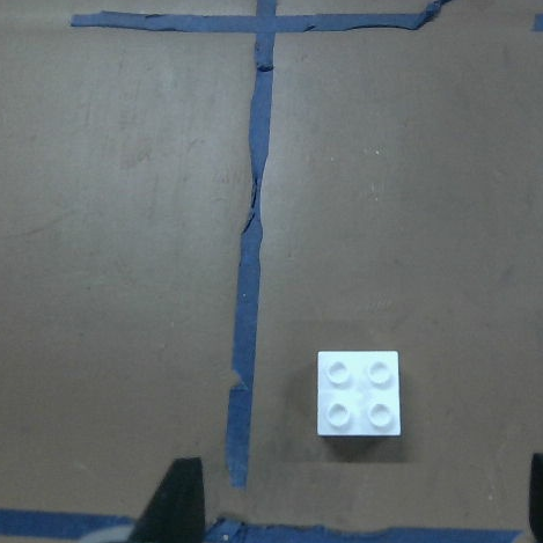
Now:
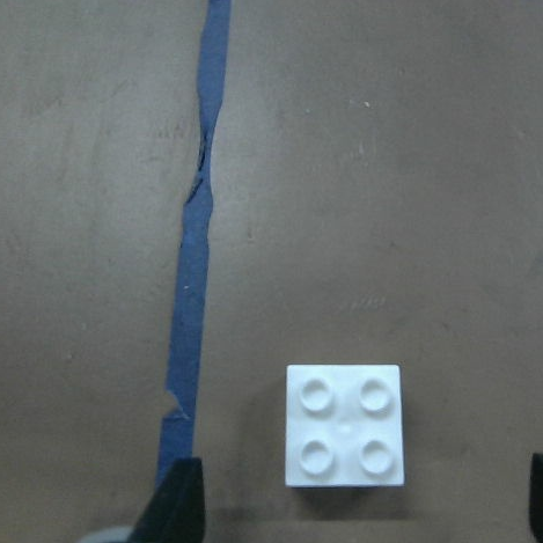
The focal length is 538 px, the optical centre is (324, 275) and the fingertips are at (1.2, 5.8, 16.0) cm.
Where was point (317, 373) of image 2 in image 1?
[339, 357]
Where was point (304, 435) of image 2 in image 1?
[330, 400]
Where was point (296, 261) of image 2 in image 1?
[324, 274]
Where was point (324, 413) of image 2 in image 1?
[344, 385]
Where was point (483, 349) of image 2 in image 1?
[463, 339]
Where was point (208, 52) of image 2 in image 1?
[257, 115]
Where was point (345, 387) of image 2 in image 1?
[359, 367]
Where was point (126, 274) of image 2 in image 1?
[201, 286]
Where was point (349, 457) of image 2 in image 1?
[361, 416]
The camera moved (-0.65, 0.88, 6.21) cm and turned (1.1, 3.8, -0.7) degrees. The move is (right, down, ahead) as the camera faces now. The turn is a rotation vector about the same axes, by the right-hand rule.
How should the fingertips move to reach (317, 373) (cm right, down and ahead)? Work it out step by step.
In image 1: (339, 357)
Lens distortion: small
Corrected for the turn = (339, 357) rotated by (-1.1, -3.8, 0.7) degrees = (302, 368)
Shift in x = 302 - 317 = -15 px
Pixels from centre = 302 - 324 = -22 px
Depth = (focal length * move right - pixels from centre * move ahead) / shift = (538 * (-0.65) - (-22) * 6.21) / (-15) = (-349.7 - (-136.62)) / (-15) = -213.08 / (-15) = 14.2 cm
Right of the camera = (x - centre x) * depth / focal length = (317 - 324) * 14.2 / 538 = -0.2 cm
Down from the camera = (y - centre y) * depth / focal length = (373 - 275) * 14.2 / 538 = 2.6 cm
From the fingertips = (right, down, depth) - fingertips = (-0.2, 2.6, 14.2) - (1.2, 5.8, 16.0) = (-1.4, -3.2, -1.8) cm
Between the fingers? no
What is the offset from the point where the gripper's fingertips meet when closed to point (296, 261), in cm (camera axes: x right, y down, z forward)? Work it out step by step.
In image 1: (324, 274)
Lens distortion: small
Corrected for the turn = (324, 274) rotated by (-1.1, -3.8, 0.7) degrees = (288, 284)
Shift in y = 284 - 261 = 23 px
Pixels from centre = 284 - 275 = 9 px
Depth = (focal length * move down - pixels from centre * move ahead) / shift = (538 * 0.88 - 9 * 6.21) / 23 = (473.44 - 55.89) / 23 = 417.55 / 23 = 18.2 cm
Right of the camera = (x - centre x) * depth / focal length = (296 - 324) * 18.2 / 538 = -0.9 cm
Down from the camera = (y - centre y) * depth / focal length = (261 - 275) * 18.2 / 538 = -0.5 cm
From the fingertips = (right, down, depth) - fingertips = (-0.9, -0.5, 18.2) - (1.2, 5.8, 16.0) = (-2.1, -6.3, 2.2) cm
Between the fingers? no
